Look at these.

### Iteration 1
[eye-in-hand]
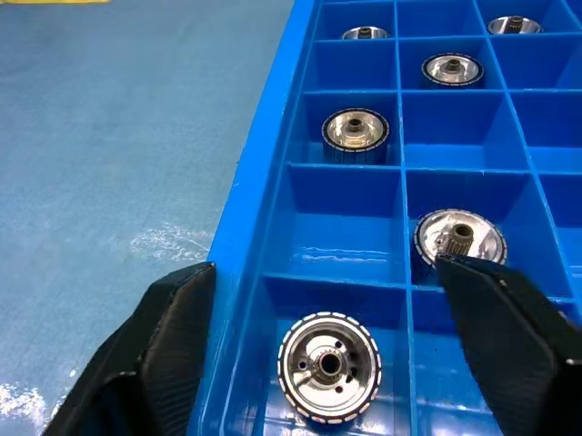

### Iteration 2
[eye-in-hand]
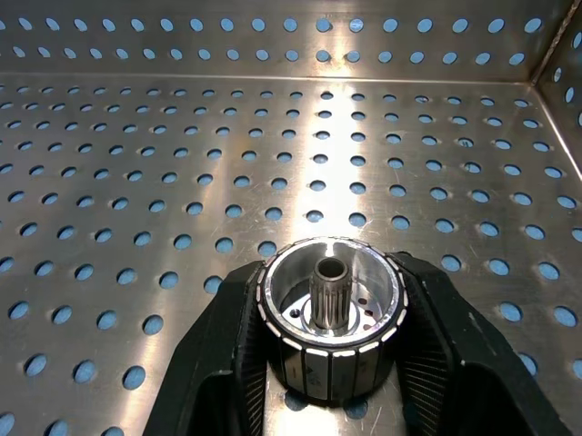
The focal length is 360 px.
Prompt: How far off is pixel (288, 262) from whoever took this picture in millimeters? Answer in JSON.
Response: {"answer_mm": 103}

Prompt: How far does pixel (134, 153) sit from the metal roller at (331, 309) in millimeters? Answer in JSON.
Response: {"answer_mm": 130}

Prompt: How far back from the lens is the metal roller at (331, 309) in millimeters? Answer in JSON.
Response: {"answer_mm": 83}

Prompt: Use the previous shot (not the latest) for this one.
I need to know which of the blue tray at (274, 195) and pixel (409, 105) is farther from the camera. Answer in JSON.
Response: {"answer": "pixel (409, 105)"}

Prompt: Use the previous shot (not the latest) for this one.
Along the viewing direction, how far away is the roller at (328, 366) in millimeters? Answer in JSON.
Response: {"answer_mm": 124}

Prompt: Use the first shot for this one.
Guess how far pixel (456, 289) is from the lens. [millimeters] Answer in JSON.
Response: {"answer_mm": 93}

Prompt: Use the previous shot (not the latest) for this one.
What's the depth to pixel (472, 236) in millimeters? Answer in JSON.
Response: {"answer_mm": 136}

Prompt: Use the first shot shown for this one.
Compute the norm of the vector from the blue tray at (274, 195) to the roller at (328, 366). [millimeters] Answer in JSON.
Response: {"answer_mm": 66}

